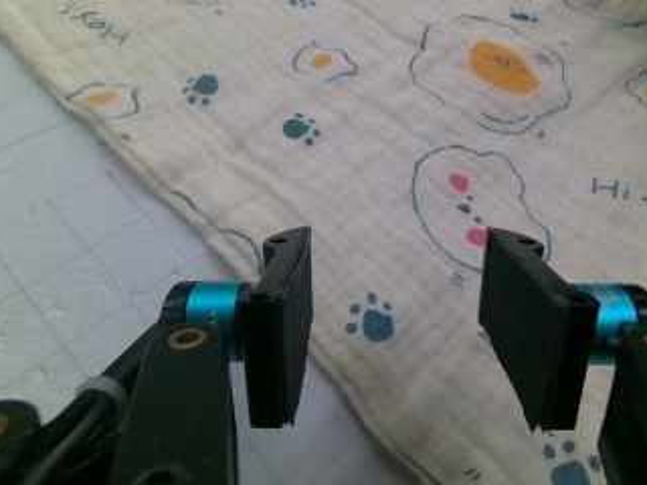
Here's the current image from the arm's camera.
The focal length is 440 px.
Compute the depth of the cloth at (383, 152) in camera coordinates. (in meters) -> ~0.170 meters.
how far away is the point at (486, 366) from the camera in this shot
(in meters) -> ~0.125 meters.
Compare the depth of the point at (346, 352) and the point at (178, 140); which is closer to the camera? -> The point at (346, 352).
Find the distance between the point at (532, 306) and the cloth at (383, 152). (in meters) -> ~0.108 meters.
